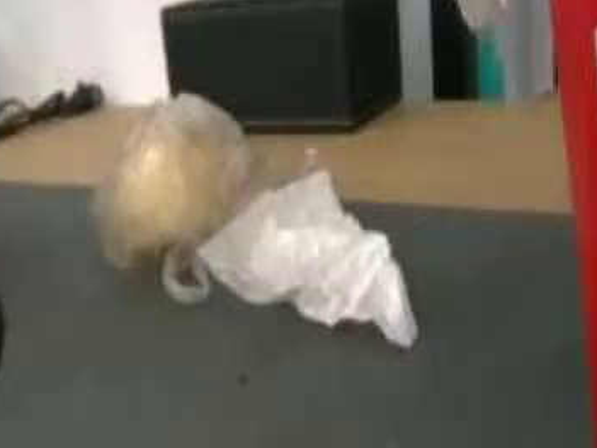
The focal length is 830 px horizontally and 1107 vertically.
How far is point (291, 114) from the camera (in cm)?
77.5
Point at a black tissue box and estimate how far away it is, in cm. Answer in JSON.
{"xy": [296, 58], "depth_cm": 75.3}
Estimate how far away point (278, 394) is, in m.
0.362
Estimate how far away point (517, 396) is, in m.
0.336
